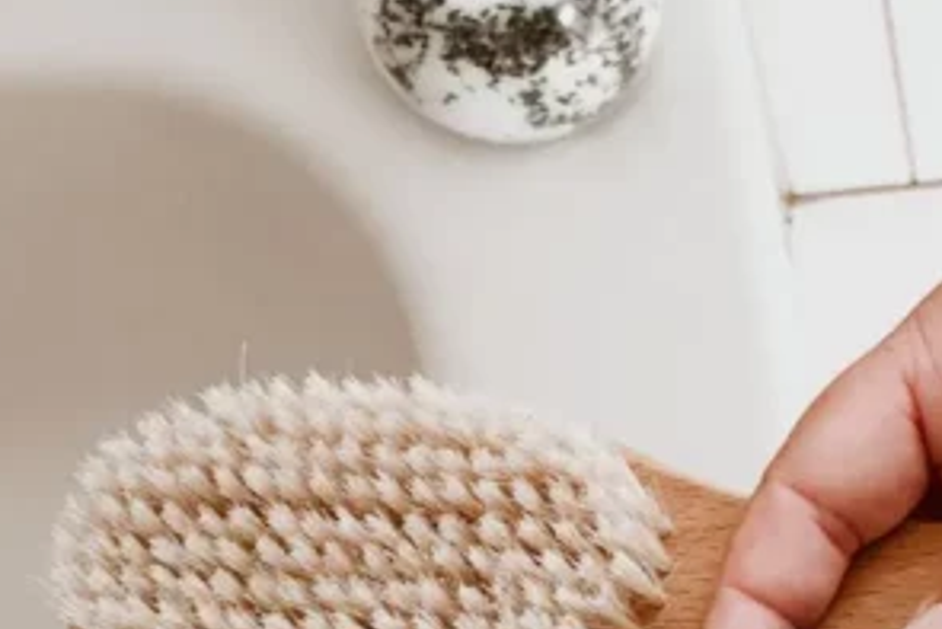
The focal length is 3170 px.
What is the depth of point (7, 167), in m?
0.67
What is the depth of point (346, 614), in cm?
50.0
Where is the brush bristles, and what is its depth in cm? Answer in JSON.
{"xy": [359, 557], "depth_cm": 50.4}
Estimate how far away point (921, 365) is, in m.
0.52
